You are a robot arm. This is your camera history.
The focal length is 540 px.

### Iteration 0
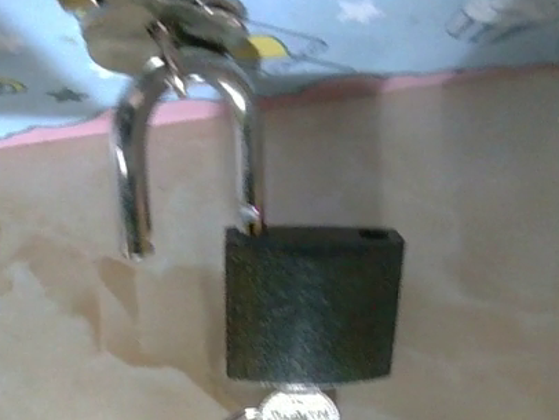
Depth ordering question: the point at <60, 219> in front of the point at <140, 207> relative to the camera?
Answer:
No.
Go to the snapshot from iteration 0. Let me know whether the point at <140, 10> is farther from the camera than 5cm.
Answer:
Yes.

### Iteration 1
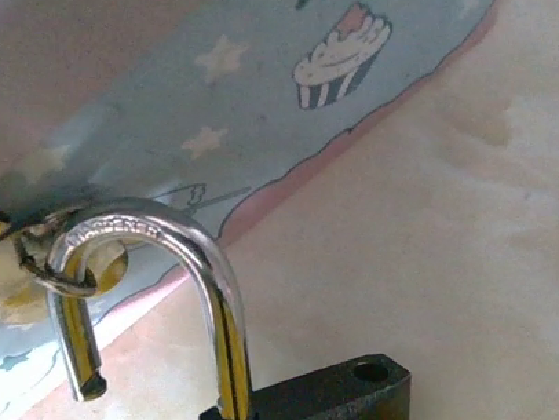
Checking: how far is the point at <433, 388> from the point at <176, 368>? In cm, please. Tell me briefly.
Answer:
Approximately 5.1cm.
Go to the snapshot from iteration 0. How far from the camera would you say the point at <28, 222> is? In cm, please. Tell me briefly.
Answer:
The camera is 12.8cm from the point at <28, 222>.

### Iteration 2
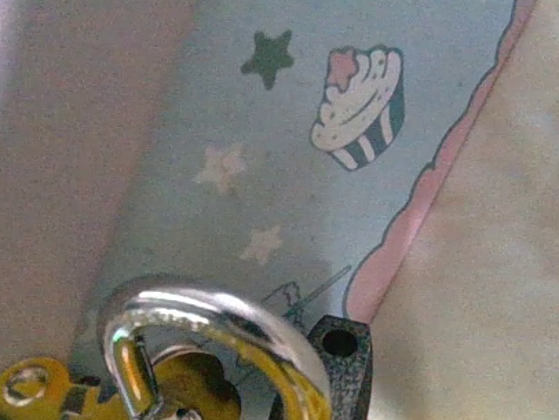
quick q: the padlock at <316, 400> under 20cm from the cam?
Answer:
Yes.
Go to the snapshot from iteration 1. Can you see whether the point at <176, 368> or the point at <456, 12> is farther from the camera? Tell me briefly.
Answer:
I'd go with the point at <176, 368>.
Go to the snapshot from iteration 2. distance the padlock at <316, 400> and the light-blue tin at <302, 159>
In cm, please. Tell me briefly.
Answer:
3.1cm
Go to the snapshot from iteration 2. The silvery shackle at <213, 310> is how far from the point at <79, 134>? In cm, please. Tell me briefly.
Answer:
That's roughly 2.3cm.
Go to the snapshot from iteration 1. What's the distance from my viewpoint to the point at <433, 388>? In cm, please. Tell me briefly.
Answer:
Somewhere near 9.4cm.
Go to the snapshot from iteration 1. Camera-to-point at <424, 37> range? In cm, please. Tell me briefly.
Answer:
It's roughly 8.7cm from the lens.
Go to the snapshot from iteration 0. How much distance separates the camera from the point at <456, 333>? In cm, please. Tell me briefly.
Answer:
It's 10.7cm away.
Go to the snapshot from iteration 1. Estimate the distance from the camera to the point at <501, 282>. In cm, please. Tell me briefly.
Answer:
9.4cm.
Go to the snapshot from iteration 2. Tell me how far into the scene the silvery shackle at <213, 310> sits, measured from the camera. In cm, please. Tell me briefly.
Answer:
Around 6.0cm.
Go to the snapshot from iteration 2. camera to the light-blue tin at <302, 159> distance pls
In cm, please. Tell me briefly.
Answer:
Its depth is about 7.2cm.
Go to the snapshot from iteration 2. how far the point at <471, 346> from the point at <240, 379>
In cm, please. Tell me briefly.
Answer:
I'd say 4.0cm.
